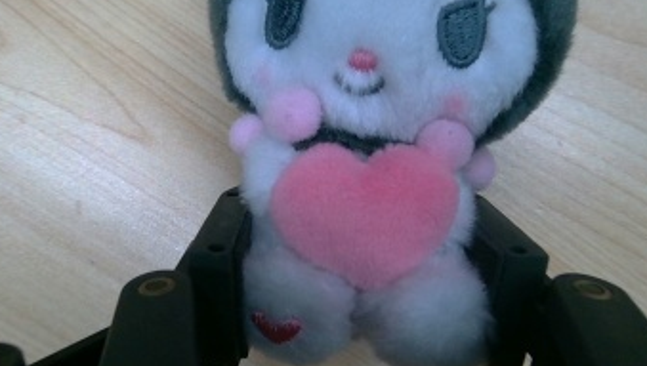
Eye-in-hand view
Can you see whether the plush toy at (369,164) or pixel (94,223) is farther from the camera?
pixel (94,223)
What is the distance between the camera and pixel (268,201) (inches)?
3.2 inches
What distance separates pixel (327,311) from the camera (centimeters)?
7.5 centimeters
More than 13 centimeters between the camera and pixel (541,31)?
nope
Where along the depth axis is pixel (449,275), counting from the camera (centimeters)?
7.6 centimeters
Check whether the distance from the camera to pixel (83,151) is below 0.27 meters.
yep
